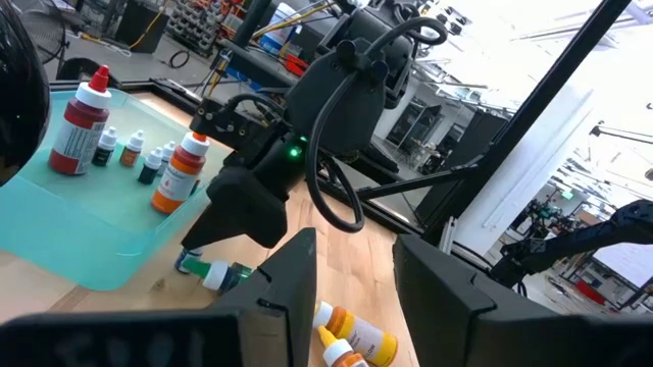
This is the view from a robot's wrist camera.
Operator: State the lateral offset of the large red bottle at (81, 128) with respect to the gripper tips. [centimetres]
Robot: 27.1 centimetres to the left.
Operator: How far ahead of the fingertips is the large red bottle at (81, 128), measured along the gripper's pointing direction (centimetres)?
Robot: About 24.5 centimetres.
